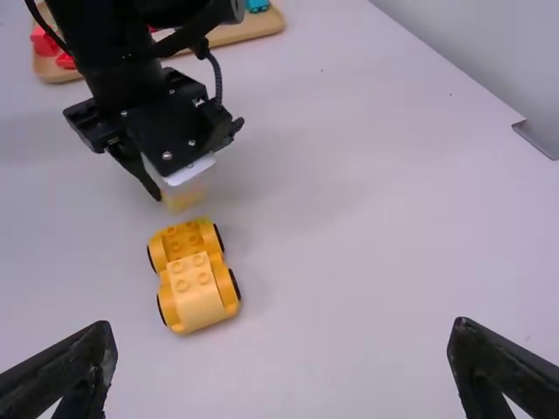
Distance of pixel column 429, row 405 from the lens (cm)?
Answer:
23.6 cm
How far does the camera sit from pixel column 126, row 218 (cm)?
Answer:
33.4 cm
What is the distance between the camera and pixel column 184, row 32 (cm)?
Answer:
21.4 cm
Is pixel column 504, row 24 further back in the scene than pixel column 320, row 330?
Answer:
yes
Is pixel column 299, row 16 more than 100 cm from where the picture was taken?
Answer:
no
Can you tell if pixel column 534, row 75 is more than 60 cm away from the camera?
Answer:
no
